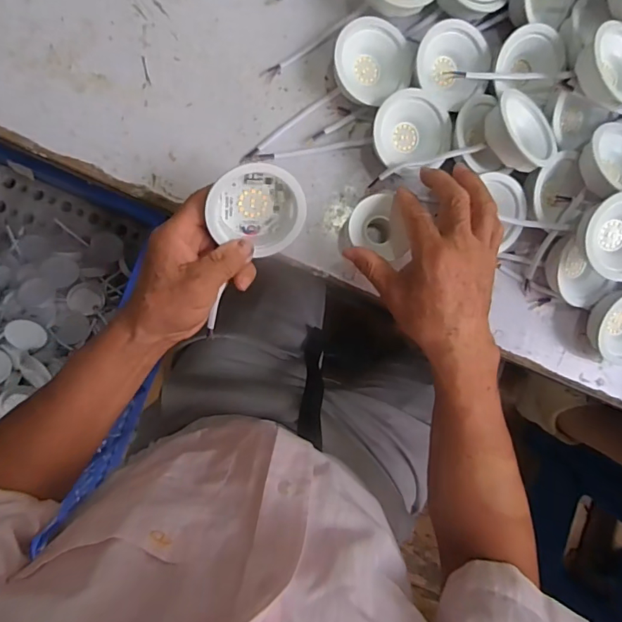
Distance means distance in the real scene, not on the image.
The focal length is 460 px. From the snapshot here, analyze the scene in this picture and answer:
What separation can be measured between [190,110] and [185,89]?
0.77 inches

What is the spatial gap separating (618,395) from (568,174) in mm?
219

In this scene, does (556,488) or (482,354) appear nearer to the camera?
(482,354)

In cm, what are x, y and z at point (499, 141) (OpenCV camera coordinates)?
(15.5, -14.0, 37.8)

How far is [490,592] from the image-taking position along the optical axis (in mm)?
332

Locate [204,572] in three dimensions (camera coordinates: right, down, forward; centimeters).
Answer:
(-6.0, 14.7, 25.8)

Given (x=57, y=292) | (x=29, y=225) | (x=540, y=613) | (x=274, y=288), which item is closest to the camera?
(x=540, y=613)

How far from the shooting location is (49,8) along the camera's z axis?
1.356ft

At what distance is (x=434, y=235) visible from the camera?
1.120 ft

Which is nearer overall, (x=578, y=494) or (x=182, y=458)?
(x=182, y=458)

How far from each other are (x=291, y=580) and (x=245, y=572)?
0.027m

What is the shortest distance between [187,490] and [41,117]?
0.349m

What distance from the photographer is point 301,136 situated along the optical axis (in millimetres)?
426

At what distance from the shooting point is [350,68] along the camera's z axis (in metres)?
0.396

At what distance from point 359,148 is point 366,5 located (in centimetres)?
11.8

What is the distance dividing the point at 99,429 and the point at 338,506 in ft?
0.635

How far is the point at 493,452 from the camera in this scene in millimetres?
363

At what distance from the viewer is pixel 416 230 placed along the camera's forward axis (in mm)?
348

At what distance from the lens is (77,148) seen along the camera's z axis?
16.36 inches

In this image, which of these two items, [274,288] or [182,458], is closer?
[182,458]

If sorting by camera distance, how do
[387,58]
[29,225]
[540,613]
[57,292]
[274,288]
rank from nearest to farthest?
[540,613], [387,58], [274,288], [57,292], [29,225]

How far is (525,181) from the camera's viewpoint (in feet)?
1.316

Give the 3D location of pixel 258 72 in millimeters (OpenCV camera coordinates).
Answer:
(-48, -219, 422)
